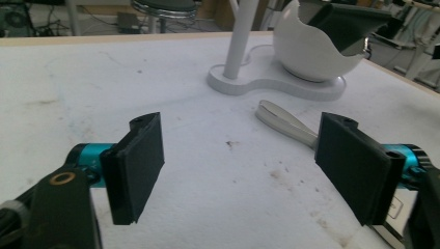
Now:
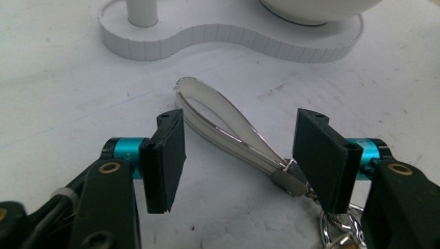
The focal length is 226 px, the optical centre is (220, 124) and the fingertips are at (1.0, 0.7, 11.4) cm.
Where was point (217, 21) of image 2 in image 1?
[267, 78]
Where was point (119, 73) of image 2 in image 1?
[222, 100]
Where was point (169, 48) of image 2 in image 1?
[245, 89]
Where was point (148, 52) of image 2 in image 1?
[236, 90]
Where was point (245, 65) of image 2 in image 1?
[284, 101]
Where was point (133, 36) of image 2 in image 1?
[229, 82]
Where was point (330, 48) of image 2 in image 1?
[329, 92]
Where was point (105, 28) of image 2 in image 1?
[214, 77]
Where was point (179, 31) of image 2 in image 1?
[249, 81]
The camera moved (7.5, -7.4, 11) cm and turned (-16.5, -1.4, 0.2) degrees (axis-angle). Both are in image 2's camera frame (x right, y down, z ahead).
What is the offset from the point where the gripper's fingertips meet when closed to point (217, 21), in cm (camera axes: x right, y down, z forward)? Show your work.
In image 1: (267, 78)
Lens distortion: small
Corrected for the turn = (267, 78) rotated by (16.5, 1.4, -0.2) degrees = (278, 3)
Parallax in x = 278 − 217 = 61 px
Pixels from centre = 278 − 220 = 58 px
Depth = (focal length × move right − pixels from centre × move ahead) / parallax = (226 × 7.5 − 58 × 11) / 61 = (1695 − 638) / 61 = 1057 / 61 = 17.3 cm
Right of the camera = (x − centre x) × depth / focal length = (217 − 220) × 17.3 / 226 = -0.2 cm
Down from the camera = (y − centre y) × depth / focal length = (21 − 124) × 17.3 / 226 = -7.9 cm
Offset = (right, down, depth) − fingertips = (-0.2, -7.9, 17.3) − (1.0, 0.7, 11.4) = (-1.2, -8.6, 5.9) cm
If I closed now, would that point be between the fingertips? no
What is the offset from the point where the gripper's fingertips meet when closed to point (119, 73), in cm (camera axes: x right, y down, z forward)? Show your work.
In image 1: (222, 100)
Lens distortion: small
Corrected for the turn = (222, 100) rotated by (16.5, 1.4, -0.2) degrees = (228, 30)
Parallax in x = 228 − 119 = 109 px
Pixels from centre = 228 − 220 = 8 px
Depth = (focal length × move right − pixels from centre × move ahead) / parallax = (226 × 7.5 − 8 × 11) / 109 = (1695 − 88) / 109 = 1607 / 109 = 14.7 cm
Right of the camera = (x − centre x) × depth / focal length = (119 − 220) × 14.7 / 226 = -6.6 cm
Down from the camera = (y − centre y) × depth / focal length = (73 − 124) × 14.7 / 226 = -3.3 cm
Offset = (right, down, depth) − fingertips = (-6.6, -3.3, 14.7) − (1.0, 0.7, 11.4) = (-7.6, -4.0, 3.3) cm
If I closed now, would that point be between the fingertips? no
